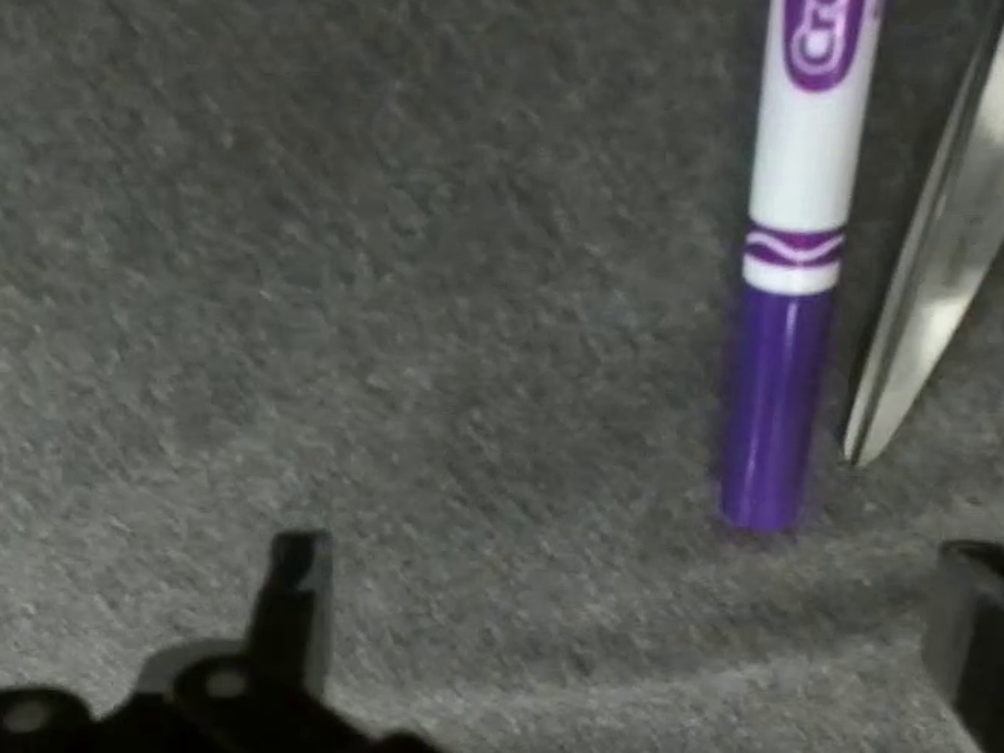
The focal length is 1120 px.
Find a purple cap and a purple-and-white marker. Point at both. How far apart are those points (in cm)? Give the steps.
Purple cap: at (781, 320), depth ~ 18.1 cm
Purple-and-white marker: at (781, 256), depth ~ 17.4 cm
Gap across the image ~ 0.9 cm
Depth gap = 18.1 - 17.4 = 0.7 cm
Distance = sqrt(gap across the image**2 + depth gap**2) = sqrt(0.9**2 + 0.7**2) = 1.1 cm
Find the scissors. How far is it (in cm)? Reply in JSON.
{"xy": [972, 205], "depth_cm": 17.5}
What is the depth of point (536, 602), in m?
0.227
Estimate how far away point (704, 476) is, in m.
0.210
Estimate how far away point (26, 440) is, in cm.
20.7
